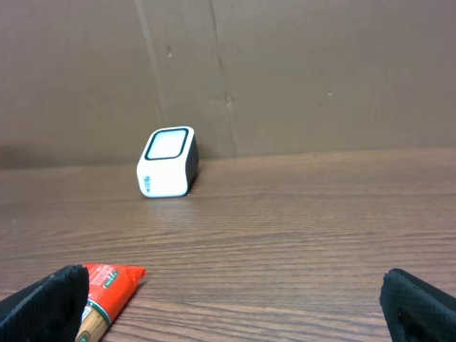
how far is the white barcode scanner seen at (167,165) off the gripper centerline, left or right? Answer: left by 11.7 cm
How far off is the white barcode scanner seen at (167,165) from whoever took this picture? Answer: 51.6 cm
